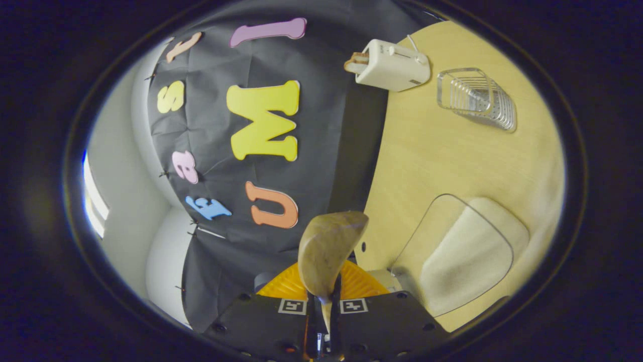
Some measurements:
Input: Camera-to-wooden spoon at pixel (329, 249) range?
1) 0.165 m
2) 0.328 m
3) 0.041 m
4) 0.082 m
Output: 4
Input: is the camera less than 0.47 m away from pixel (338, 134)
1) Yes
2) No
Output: 2
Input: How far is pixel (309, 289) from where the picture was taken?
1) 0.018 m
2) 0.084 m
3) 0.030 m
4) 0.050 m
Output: 2
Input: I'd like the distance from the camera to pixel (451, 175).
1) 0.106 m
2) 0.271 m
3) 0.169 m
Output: 2
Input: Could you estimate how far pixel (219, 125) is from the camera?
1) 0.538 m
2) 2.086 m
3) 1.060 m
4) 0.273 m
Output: 1
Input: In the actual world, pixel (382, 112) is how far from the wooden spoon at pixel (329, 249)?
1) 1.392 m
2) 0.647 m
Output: 2
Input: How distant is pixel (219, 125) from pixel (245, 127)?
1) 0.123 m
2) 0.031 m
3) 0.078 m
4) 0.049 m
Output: 1
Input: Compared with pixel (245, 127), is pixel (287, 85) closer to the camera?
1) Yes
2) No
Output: 1
